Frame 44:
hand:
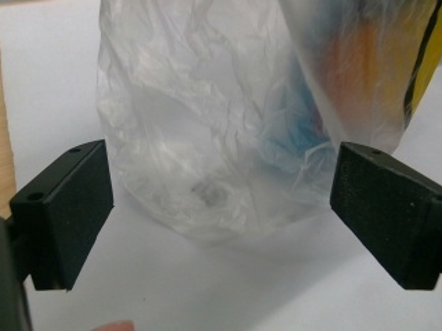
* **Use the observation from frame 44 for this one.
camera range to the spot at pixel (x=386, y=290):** 17.6 cm
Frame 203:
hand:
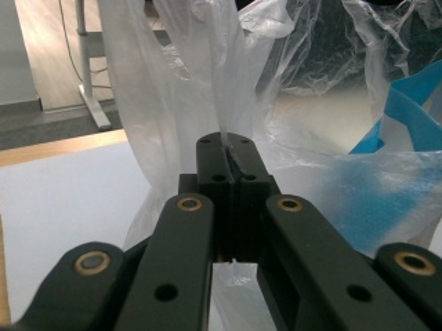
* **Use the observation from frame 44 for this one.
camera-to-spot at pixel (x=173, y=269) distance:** 17.2 cm
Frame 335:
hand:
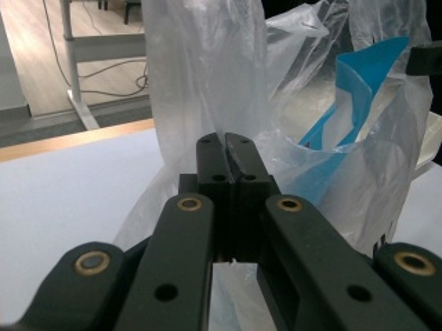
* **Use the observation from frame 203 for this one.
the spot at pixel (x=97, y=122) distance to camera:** 158.4 cm
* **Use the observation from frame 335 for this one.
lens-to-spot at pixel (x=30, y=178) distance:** 39.4 cm
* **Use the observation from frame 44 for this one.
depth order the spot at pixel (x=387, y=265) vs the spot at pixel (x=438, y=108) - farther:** the spot at pixel (x=438, y=108)
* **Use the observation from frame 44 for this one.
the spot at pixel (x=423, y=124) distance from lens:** 28.4 cm
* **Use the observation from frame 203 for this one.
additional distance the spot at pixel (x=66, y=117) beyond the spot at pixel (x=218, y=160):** 149.9 cm
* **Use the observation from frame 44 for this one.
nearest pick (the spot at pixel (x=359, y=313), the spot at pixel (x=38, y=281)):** the spot at pixel (x=38, y=281)
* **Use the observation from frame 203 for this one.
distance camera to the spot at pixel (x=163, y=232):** 6.6 cm
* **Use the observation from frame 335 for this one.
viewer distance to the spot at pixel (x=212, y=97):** 14.5 cm
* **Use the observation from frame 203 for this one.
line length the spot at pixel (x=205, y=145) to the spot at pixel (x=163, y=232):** 5.5 cm
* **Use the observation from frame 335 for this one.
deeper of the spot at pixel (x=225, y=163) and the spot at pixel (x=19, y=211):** the spot at pixel (x=19, y=211)
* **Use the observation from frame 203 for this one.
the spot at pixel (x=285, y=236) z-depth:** 6.6 cm
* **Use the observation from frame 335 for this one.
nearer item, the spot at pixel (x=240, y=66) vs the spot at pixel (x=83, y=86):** the spot at pixel (x=240, y=66)
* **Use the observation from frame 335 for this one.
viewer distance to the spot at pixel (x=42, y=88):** 185.4 cm
